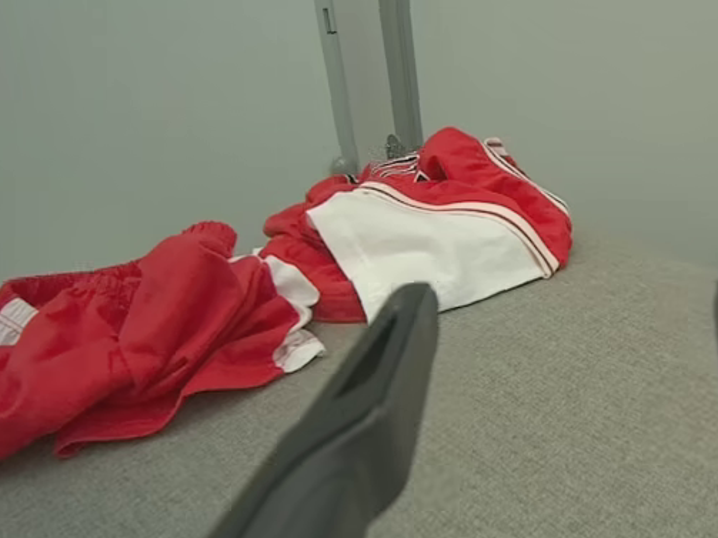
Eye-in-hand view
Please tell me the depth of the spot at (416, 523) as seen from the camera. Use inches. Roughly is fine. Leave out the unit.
10
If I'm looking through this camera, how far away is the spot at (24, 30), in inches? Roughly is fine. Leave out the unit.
28
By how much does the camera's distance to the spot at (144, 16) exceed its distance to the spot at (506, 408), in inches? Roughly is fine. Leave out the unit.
17
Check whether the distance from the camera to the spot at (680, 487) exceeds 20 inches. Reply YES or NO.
NO.
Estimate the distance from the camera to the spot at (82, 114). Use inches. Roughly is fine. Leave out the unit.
29
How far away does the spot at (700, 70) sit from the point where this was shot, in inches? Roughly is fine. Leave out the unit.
24
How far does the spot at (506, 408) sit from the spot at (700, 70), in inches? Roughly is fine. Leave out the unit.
18
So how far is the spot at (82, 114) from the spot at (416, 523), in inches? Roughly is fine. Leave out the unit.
23
